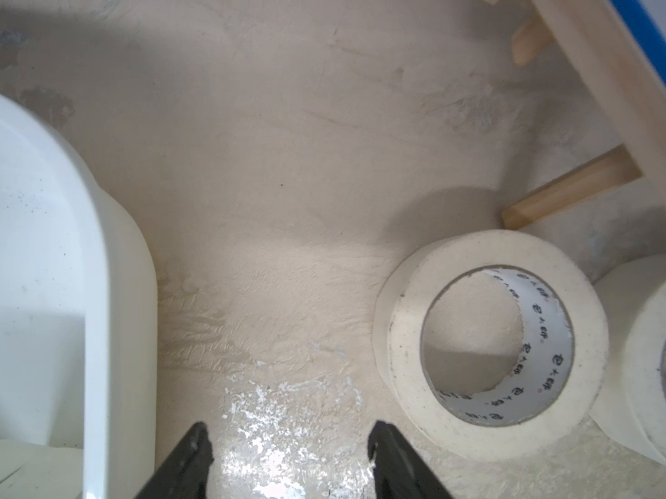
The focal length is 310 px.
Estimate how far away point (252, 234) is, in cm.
20.4
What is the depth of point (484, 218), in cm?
19.8
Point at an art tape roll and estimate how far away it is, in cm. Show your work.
Position in the image: (502, 422)
Opposite edges: (400, 404), (586, 279)
Size in pixels = sqrt((586 - 400)^2 + (404 - 279)^2) = 224 px
Real size ≈ 11.6 cm
Distance = focal length * real size / size in pixels = 310 * 11.6 / 224 = 16.1 cm
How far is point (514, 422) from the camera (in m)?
0.164
